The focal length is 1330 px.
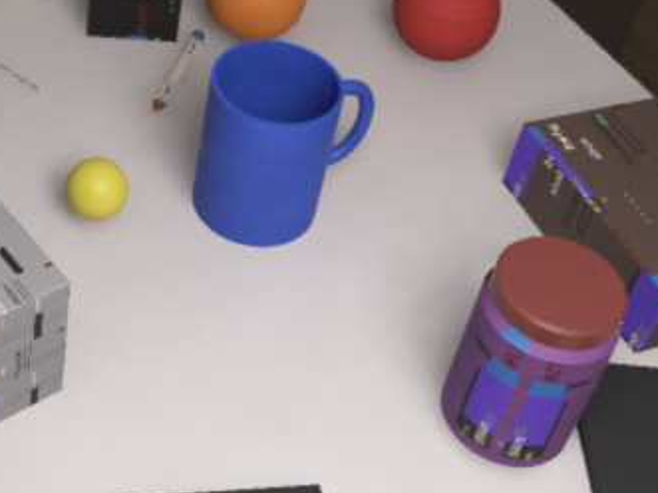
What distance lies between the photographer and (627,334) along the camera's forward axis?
834 mm

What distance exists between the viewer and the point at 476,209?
897 millimetres

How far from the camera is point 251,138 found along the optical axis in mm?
773

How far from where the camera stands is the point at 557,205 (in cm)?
86.9

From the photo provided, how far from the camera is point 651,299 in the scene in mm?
807

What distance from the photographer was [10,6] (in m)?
0.956

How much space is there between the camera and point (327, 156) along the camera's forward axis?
2.664 ft
